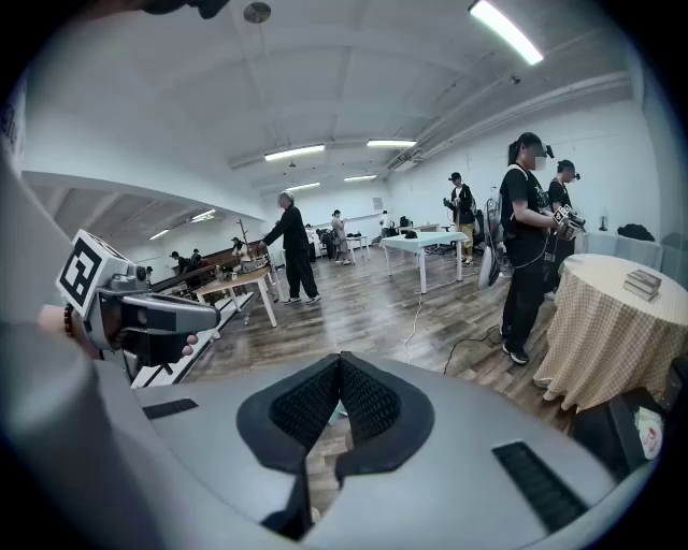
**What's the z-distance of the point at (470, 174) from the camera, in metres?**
3.045 m

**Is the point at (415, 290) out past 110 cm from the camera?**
Yes

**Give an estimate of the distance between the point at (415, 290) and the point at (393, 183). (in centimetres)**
617.7 cm

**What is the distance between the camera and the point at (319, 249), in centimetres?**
715.7 cm

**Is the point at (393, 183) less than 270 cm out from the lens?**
No

